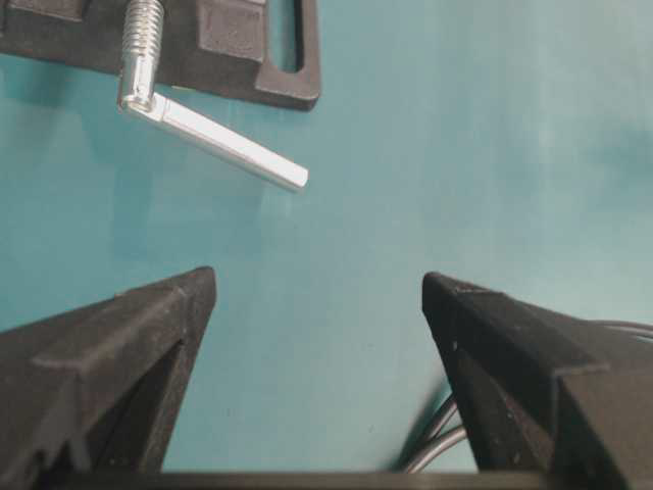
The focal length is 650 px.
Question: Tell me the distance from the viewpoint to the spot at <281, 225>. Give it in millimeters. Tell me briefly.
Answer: Roughly 280 mm.

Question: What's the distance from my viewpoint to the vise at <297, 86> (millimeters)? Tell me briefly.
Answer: Close to 303 mm.

